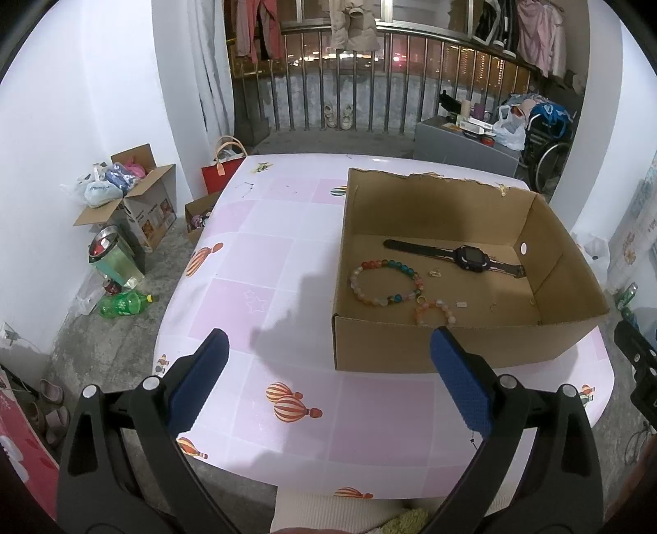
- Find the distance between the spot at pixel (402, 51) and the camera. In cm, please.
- about 147.2 centimetres
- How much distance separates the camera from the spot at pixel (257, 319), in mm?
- about 287 millimetres
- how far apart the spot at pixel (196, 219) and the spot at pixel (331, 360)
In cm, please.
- about 115.1 centimetres
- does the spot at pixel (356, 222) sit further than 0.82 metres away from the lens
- no
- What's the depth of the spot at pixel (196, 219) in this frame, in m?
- about 1.128 metres
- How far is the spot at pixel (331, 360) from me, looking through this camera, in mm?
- about 251 millimetres
